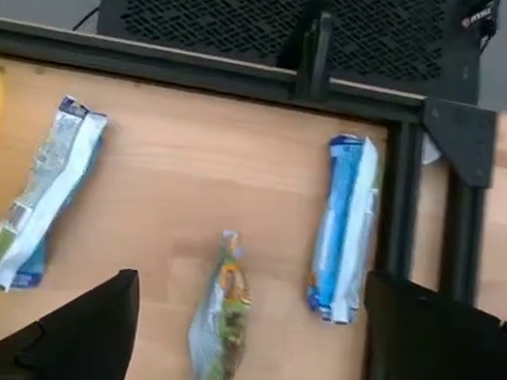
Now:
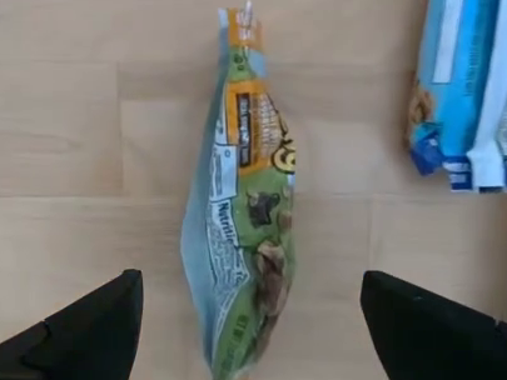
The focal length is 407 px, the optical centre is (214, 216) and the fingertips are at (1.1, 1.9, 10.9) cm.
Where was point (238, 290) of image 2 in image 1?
[216, 357]
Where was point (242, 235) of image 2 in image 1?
[221, 330]
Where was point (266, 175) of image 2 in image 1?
[236, 303]
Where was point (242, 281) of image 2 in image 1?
[218, 353]
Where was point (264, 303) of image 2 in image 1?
[228, 364]
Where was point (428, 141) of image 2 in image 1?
[314, 296]
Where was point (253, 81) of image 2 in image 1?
[235, 265]
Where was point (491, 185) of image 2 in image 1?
[340, 320]
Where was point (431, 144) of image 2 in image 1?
[315, 297]
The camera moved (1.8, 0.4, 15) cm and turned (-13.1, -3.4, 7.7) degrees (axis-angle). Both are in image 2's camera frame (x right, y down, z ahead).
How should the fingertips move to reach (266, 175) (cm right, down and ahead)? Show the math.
Match in image 1: (236, 303)
Lens distortion: small
Without the rotation = (236, 303) rotated by (13.1, 3.4, -7.7) degrees = (265, 204)
Disparity in y = 204 - 175 = 29 px
Pixels from centre = 204 - 216 = -12 px
Depth = (focal length × move down - pixels from centre × move ahead) / disparity = (407 × 0.4 - (-12) × 15) / 29 = (162.8 - (-180)) / 29 = 342.8 / 29 = 11.8 cm
Right of the camera = (x - centre x) × depth / focal length = (266 - 214) × 11.8 / 407 = 1.5 cm
Down from the camera = (y - centre y) × depth / focal length = (175 - 216) × 11.8 / 407 = -1.2 cm
From the fingertips = (right, down, depth) - fingertips = (1.5, -1.2, 11.8) - (1.1, 1.9, 10.9) = (0.4, -3.1, 0.9) cm
Would the fingertips close on that exact spot? no
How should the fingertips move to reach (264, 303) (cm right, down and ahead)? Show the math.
Match in image 1: (228, 364)
Lens distortion: small
Without the rotation = (228, 364) rotated by (13.1, 3.4, -7.7) degrees = (264, 261)
Disparity in y = 261 - 303 = -42 px
Pixels from centre = 261 - 216 = 45 px
Depth = (focal length × move down - pixels from centre × move ahead) / disparity = (407 × 0.4 - 45 × 15) / (-42) = (162.8 - 675) / (-42) = -512.2 / (-42) = 12.2 cm
Right of the camera = (x - centre x) × depth / focal length = (264 - 214) × 12.2 / 407 = 1.5 cm
Down from the camera = (y - centre y) × depth / focal length = (303 - 216) × 12.2 / 407 = 2.6 cm
From the fingertips = (right, down, depth) - fingertips = (1.5, 2.6, 12.2) - (1.1, 1.9, 10.9) = (0.4, 0.7, 1.3) cm
Would the fingertips close on that exact spot? maybe
